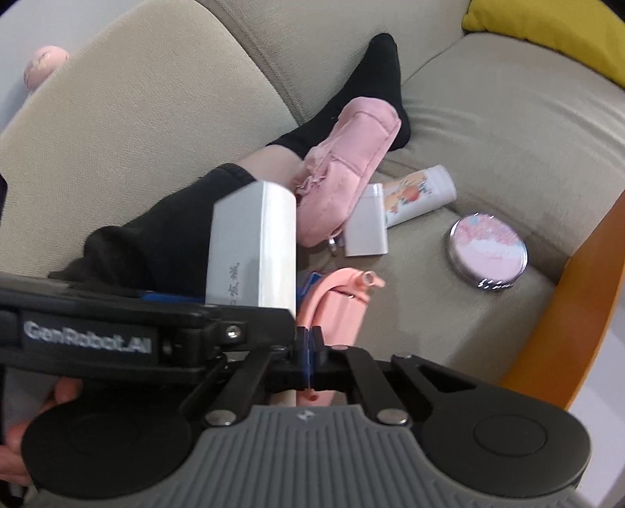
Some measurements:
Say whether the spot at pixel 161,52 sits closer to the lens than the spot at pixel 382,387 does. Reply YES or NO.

NO.

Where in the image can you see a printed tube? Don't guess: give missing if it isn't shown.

418,199

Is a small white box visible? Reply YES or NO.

YES.

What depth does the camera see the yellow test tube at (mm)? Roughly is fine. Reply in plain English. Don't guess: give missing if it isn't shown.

missing

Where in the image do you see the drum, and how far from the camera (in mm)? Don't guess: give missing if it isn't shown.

missing

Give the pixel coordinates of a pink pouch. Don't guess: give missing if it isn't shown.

344,168

